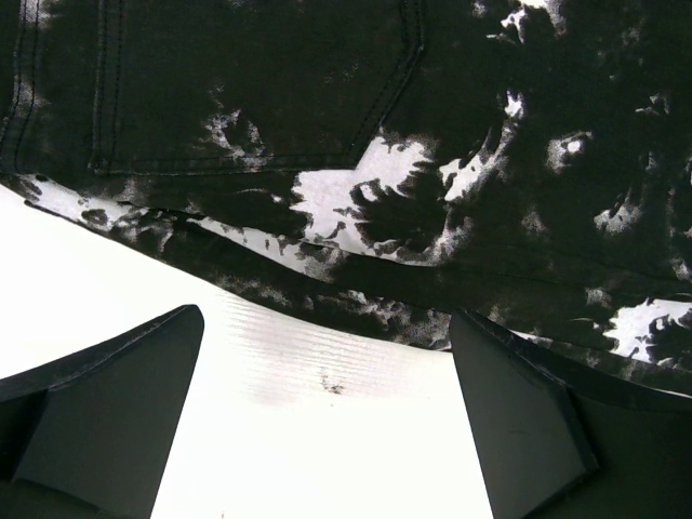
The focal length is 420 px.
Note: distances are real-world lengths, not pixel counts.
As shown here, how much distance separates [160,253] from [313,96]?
127 millimetres

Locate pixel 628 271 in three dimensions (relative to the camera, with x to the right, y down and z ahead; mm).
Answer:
(194, 4, 282)

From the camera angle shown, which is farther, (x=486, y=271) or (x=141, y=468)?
(x=486, y=271)

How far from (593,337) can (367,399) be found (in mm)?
165

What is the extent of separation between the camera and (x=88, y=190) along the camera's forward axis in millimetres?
220

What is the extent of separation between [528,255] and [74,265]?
0.920ft

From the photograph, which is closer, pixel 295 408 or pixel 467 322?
pixel 467 322

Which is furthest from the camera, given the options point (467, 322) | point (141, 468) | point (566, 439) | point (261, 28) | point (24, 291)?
point (24, 291)

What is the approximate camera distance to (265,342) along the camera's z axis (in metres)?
0.275

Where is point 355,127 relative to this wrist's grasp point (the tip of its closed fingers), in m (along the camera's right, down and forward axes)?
(0.013, -0.092, 0.079)

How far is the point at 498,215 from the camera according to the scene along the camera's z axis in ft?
0.830

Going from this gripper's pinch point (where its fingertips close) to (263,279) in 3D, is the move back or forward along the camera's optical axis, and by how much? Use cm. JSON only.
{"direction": "forward", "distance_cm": 10.8}

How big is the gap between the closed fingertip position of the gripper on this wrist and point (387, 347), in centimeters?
14.6

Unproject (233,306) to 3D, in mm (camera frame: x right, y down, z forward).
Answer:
(-69, 26, 270)

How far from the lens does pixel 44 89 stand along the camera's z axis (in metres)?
0.214

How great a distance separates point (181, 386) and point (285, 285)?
0.439 ft

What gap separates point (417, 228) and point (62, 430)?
7.73 inches

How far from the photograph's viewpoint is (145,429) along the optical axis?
0.356 feet

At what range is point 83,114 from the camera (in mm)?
216

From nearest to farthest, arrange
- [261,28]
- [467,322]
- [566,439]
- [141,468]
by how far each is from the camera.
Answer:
[566,439] → [141,468] → [467,322] → [261,28]

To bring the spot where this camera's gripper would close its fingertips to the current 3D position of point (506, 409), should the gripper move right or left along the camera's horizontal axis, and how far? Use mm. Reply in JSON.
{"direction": "right", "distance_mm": 45}

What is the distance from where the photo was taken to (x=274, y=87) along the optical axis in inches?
8.67

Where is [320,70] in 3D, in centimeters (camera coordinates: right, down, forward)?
(-1.1, -10.2, 22.0)

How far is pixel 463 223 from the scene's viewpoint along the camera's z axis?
24.8 centimetres

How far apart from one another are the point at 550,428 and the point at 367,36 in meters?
0.206

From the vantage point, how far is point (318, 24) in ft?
0.709

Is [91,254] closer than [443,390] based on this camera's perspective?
Yes
